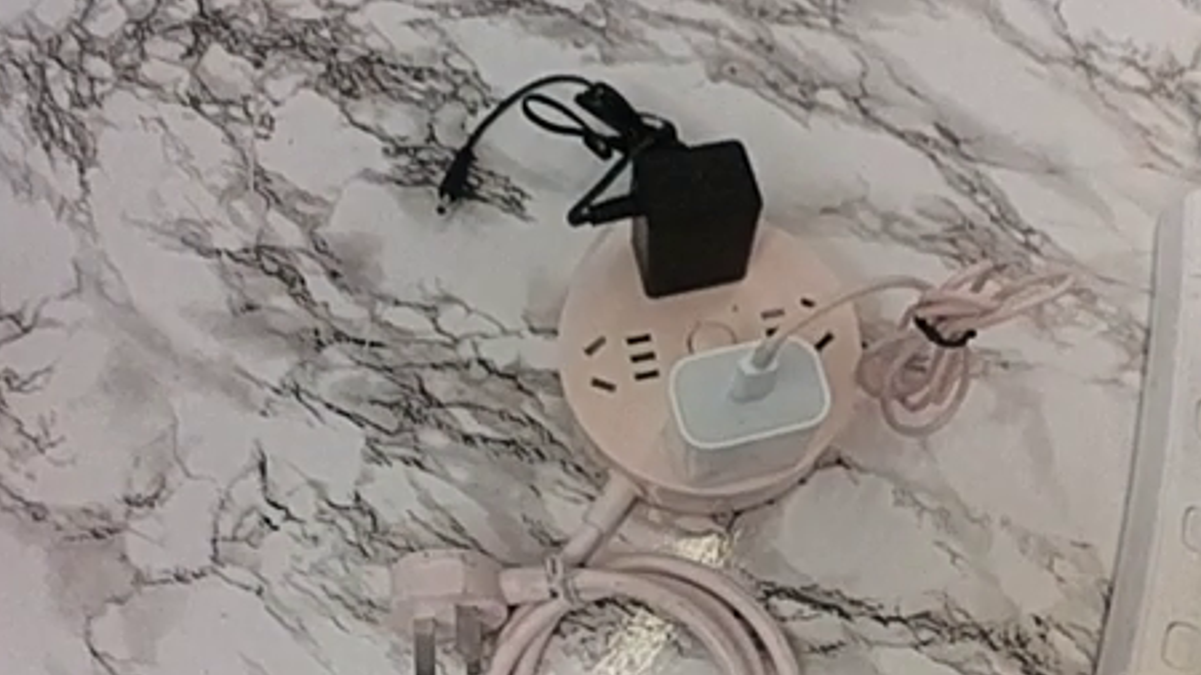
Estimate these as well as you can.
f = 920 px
Within the camera frame, is the black adapter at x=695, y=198 situated up or down from the white charger plug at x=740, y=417?

up

Hey, can you tell me if the white charger plug is narrower than 0.02 m? Answer yes or no.

no

The gripper's maximum opening is 0.074 m. Is the black adapter too wide to go between the fingers? Answer yes or no.

no

